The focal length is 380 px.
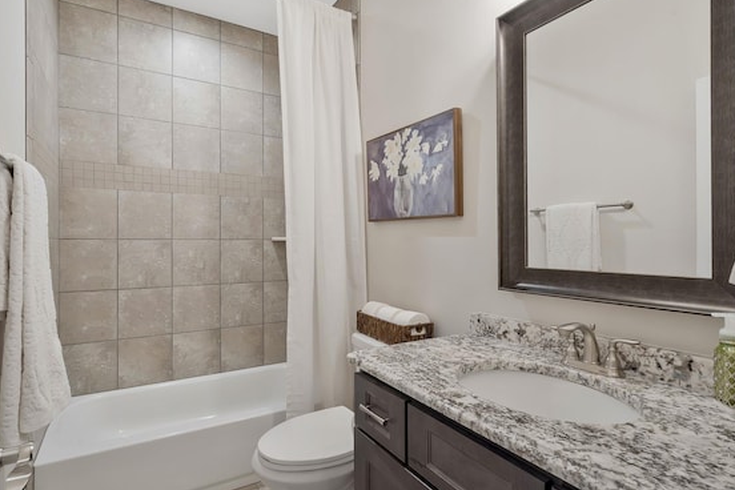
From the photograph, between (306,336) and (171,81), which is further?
(171,81)

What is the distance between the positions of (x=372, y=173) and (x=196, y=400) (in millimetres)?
1793

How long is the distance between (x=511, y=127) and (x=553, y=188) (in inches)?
10.4

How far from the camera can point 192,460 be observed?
176 cm

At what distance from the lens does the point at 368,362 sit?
1.09m

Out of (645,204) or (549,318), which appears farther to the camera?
(549,318)

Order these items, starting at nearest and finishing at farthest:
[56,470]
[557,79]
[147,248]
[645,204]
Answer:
[645,204] → [557,79] → [56,470] → [147,248]

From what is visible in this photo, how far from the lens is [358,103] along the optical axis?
2.16 meters

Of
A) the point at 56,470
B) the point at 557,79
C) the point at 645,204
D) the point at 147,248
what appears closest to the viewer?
the point at 645,204

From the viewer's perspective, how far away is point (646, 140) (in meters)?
1.02

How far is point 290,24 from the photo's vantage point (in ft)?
6.35

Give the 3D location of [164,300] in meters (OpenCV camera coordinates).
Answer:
(-1.28, 0.35, 2.29)

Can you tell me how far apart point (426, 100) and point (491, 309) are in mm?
957

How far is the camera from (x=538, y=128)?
127 centimetres

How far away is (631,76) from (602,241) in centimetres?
45

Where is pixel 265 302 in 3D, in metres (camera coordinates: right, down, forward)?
(-0.73, 0.41, 2.64)

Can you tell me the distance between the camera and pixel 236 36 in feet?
8.22

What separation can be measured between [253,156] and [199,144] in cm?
36

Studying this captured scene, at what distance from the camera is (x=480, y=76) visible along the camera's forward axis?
1460 mm

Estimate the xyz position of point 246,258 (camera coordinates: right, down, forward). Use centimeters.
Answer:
(-84, 10, 257)

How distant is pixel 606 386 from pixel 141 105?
2.62 meters

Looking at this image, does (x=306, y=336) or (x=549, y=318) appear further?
(x=306, y=336)

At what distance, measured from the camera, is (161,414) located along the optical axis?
7.30 feet
